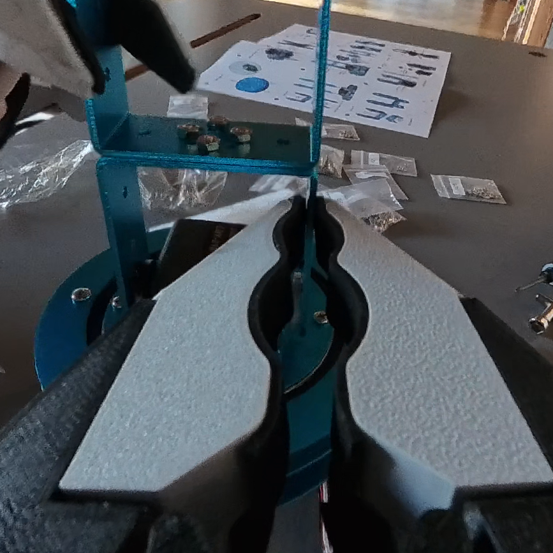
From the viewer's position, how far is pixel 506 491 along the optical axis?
64mm

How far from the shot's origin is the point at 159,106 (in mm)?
538

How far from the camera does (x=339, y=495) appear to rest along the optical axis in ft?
0.68

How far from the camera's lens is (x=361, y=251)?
10.7cm

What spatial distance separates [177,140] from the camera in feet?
0.45

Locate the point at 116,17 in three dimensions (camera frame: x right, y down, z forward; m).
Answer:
(-0.039, -0.067, 0.130)

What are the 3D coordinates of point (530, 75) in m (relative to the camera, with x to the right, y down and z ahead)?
(0.414, -0.327, 0.770)

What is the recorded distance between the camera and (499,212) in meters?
0.42

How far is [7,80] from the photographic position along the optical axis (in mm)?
185

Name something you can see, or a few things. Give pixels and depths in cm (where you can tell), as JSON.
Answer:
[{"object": "blue metal bracket assembly", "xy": [202, 145], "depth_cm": 13.5}, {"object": "printed sheet", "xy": [335, 83]}]

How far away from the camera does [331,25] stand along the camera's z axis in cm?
92.1
